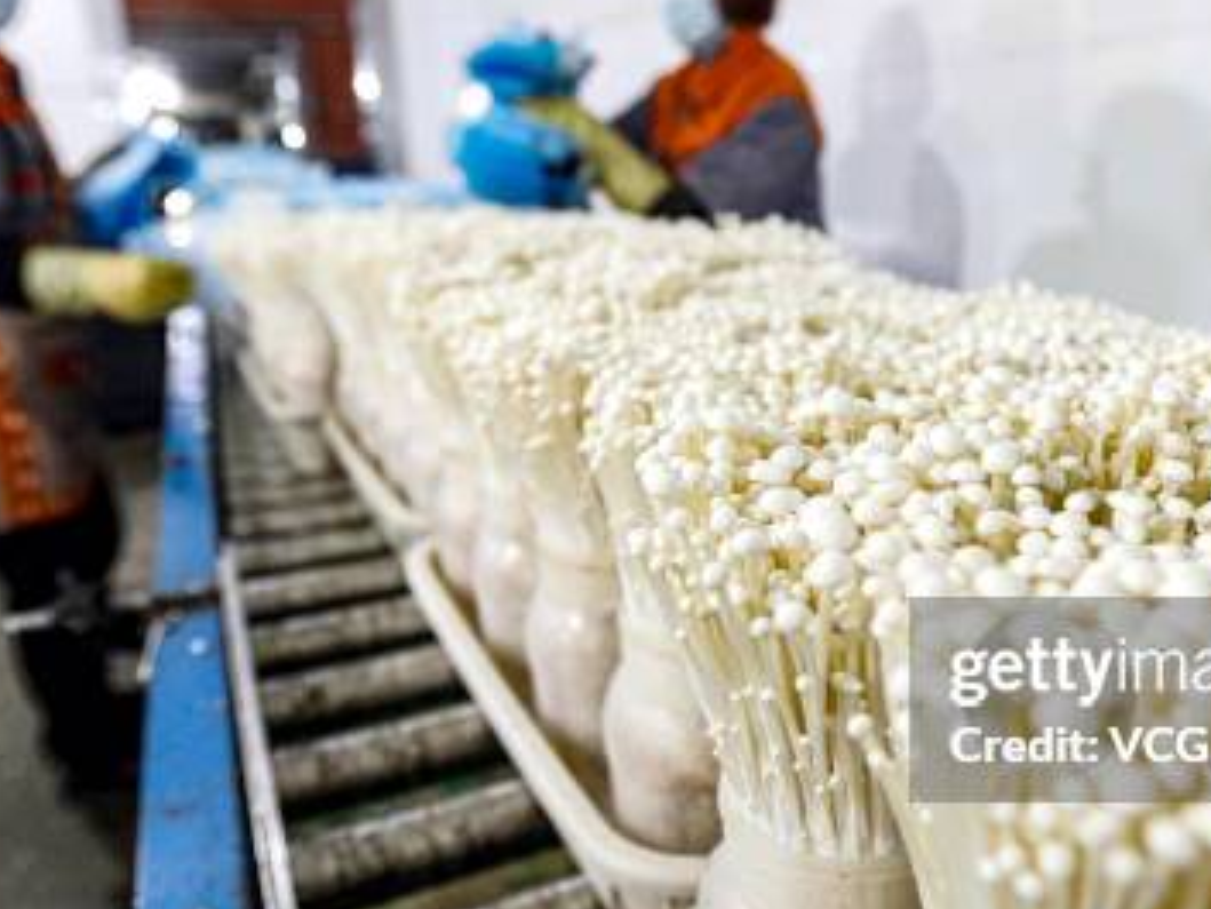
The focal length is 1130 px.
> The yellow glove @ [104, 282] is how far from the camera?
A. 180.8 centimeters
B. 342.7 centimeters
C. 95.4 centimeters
A. 180.8 centimeters
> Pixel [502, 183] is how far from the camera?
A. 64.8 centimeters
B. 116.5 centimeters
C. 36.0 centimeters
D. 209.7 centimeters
D. 209.7 centimeters
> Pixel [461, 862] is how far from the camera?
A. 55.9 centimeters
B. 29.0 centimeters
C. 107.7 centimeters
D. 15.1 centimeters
C. 107.7 centimeters
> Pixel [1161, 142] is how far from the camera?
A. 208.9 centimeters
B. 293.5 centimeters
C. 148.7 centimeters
C. 148.7 centimeters
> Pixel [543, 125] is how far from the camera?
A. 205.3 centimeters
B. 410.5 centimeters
A. 205.3 centimeters
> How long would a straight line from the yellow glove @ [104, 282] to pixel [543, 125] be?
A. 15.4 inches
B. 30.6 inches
B. 30.6 inches
